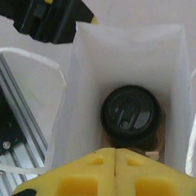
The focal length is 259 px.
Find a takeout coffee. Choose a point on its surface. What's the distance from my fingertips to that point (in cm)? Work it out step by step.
Where the fingertips would meet: pixel (116, 160), depth ≈ 9.4 cm
Takeout coffee: pixel (130, 114), depth ≈ 37.3 cm
Ahead = object depth − fingertip depth = 37.3 − 9.4 = 27.9 cm
Right of the fingertips ≈ 2.4 cm
Down from the fingertips ≈ 3.2 cm
Total distance = √(ahead² + right² + down²) = √(27.9² + 2.4² + 3.2²) = 28.2 cm
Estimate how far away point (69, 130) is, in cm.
27.3
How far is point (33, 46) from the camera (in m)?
0.600
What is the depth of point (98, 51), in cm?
31.5
